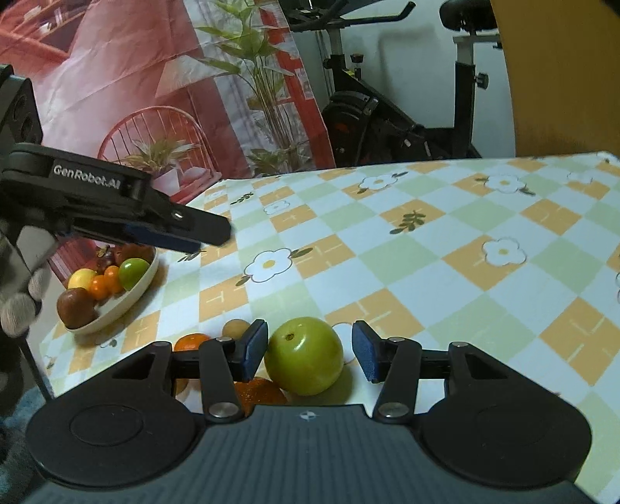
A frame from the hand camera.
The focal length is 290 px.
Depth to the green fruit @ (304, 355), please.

About 5.0 inches.

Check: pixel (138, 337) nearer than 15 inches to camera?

Yes.

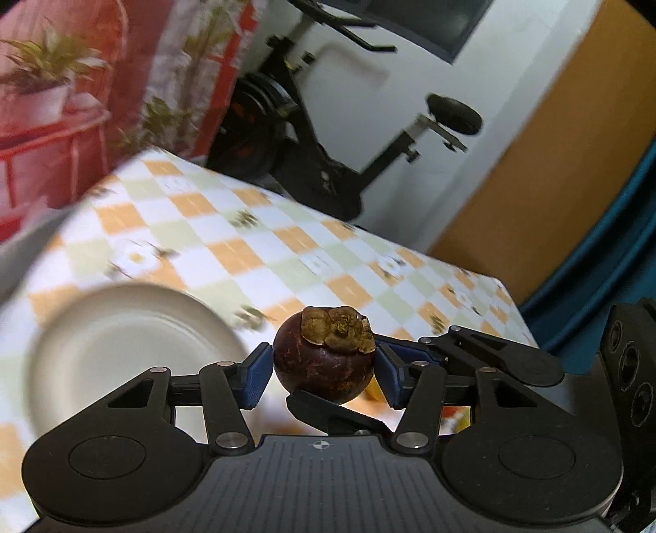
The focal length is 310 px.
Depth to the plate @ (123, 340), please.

About 8.3 inches.

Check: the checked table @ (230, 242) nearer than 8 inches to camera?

No.

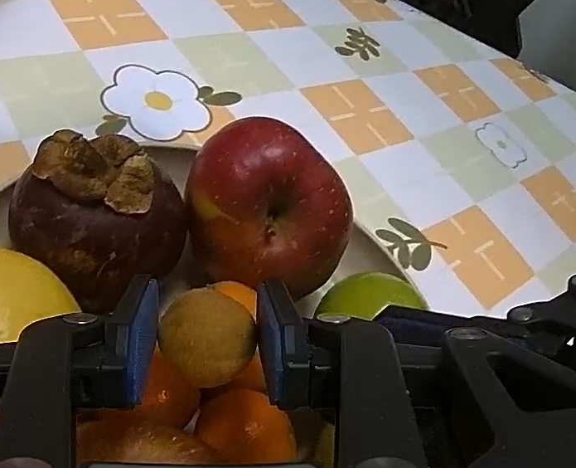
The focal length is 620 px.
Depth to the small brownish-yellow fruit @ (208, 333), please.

About 5.6 inches.

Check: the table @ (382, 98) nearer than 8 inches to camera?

No.

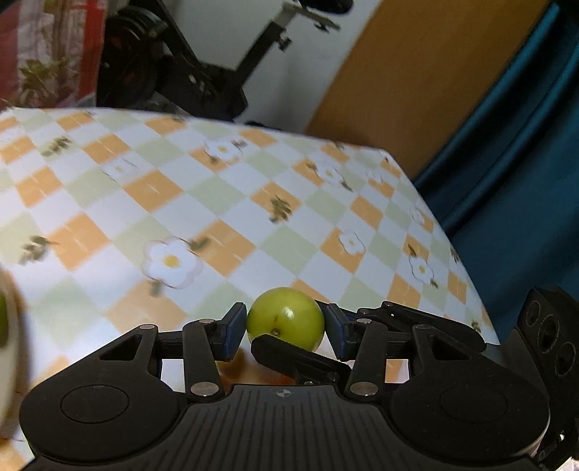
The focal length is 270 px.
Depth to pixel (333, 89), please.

About 20.7 inches.

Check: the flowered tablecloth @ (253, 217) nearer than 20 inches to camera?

Yes.

